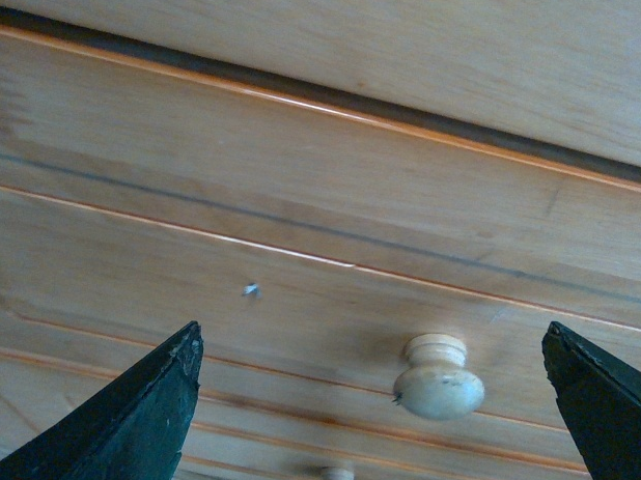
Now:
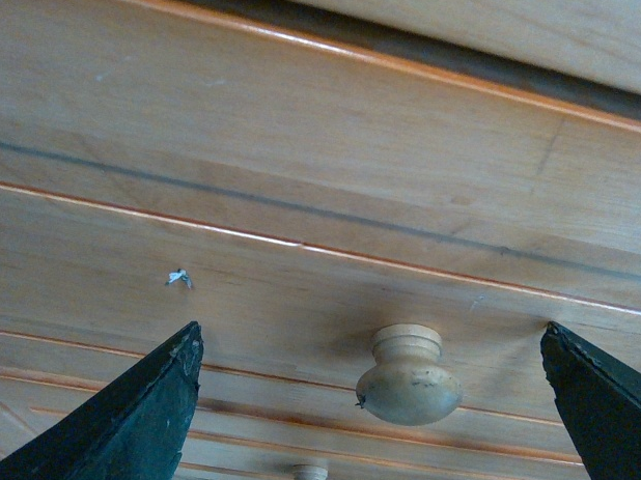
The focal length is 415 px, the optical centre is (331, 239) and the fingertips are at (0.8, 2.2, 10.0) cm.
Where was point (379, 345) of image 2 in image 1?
[413, 351]
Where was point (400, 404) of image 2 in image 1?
[432, 400]
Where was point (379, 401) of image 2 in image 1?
[414, 397]
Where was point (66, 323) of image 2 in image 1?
[146, 326]
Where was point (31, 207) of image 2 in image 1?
[143, 232]
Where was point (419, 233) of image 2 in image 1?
[451, 259]
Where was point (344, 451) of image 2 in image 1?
[371, 454]
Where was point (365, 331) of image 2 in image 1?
[401, 339]
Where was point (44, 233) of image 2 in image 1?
[147, 252]
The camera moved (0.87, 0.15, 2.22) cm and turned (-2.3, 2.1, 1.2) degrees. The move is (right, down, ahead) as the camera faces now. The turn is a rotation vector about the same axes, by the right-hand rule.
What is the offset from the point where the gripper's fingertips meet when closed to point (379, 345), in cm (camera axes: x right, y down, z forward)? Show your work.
In image 1: (413, 351)
Lens distortion: small
Without the rotation = (413, 351) rotated by (2.3, -2.1, -1.2) degrees = (399, 331)
Parallax in x = 399 - 379 = 20 px
Pixels from centre = 399 - 331 = 68 px
Depth = (focal length · move right - pixels from centre · move ahead) / parallax = (415 · 0.87 - 68 · 2.22) / 20 = (361.05 - 150.96) / 20 = 210.09 / 20 = 10.5 cm
Right of the camera = (x - centre x) · depth / focal length = (379 - 331) · 10.5 / 415 = 1.2 cm
Down from the camera = (y - centre y) · depth / focal length = (345 - 239) · 10.5 / 415 = 2.7 cm
Offset = (right, down, depth) - fingertips = (1.2, 2.7, 10.5) - (0.8, 2.2, 10.0) = (0.4, 0.5, 0.5) cm
Is that point where the fingertips would close? yes
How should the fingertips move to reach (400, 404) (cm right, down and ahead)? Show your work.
In image 1: (432, 400)
Lens distortion: small
Without the rotation = (432, 400) rotated by (2.3, -2.1, -1.2) degrees = (418, 378)
Parallax in y = 378 - 404 = -26 px
Pixels from centre = 378 - 239 = 139 px
Depth = (focal length · move down - pixels from centre · move ahead) / parallax = (415 · 0.15 - 139 · 2.22) / (-26) = (62.25 - 308.58) / (-26) = -246.33 / (-26) = 9.5 cm
Right of the camera = (x - centre x) · depth / focal length = (400 - 331) · 9.5 / 415 = 1.6 cm
Down from the camera = (y - centre y) · depth / focal length = (404 - 239) · 9.5 / 415 = 3.8 cm
Offset = (right, down, depth) - fingertips = (1.6, 3.8, 9.5) - (0.8, 2.2, 10.0) = (0.8, 1.6, -0.5) cm
Is that point where the fingertips would close? maybe
